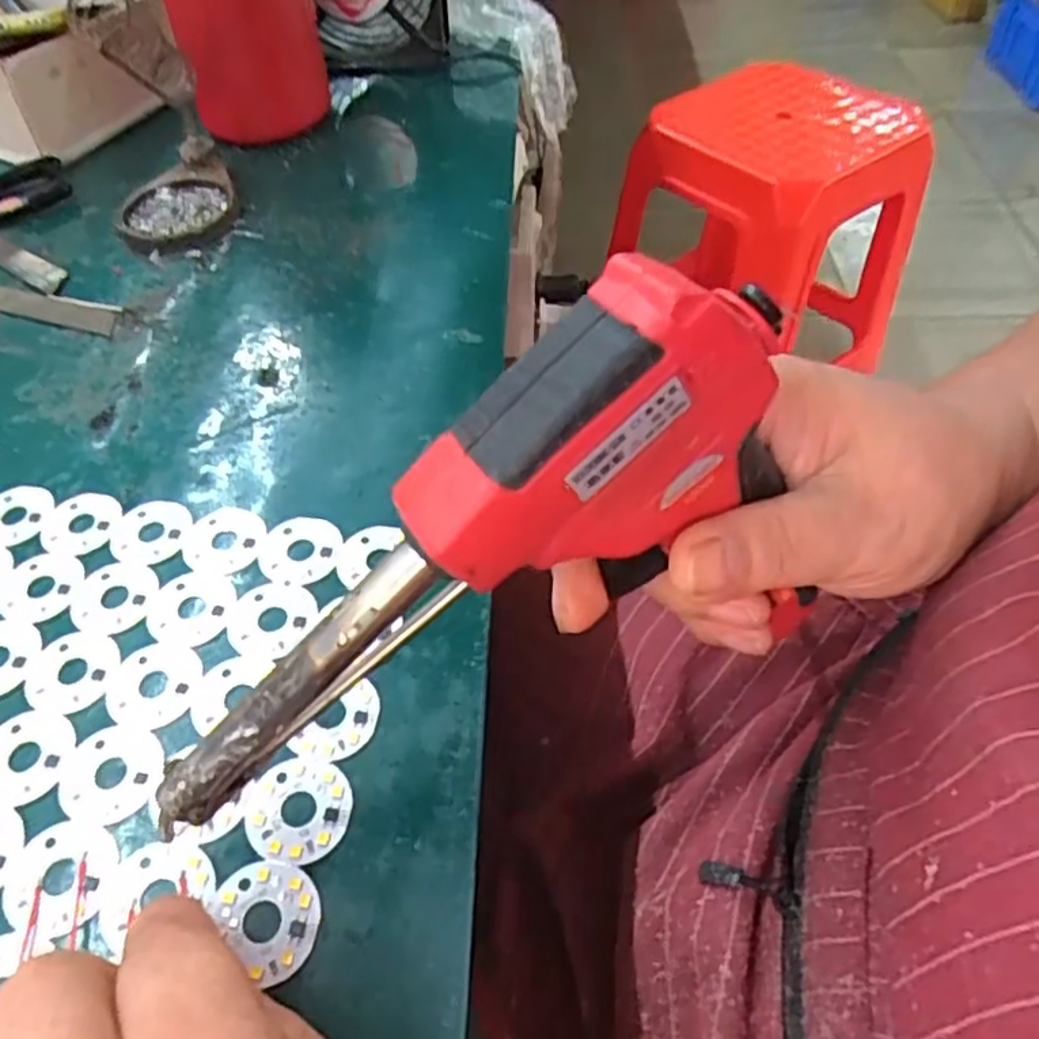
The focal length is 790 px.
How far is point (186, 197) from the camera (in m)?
0.448
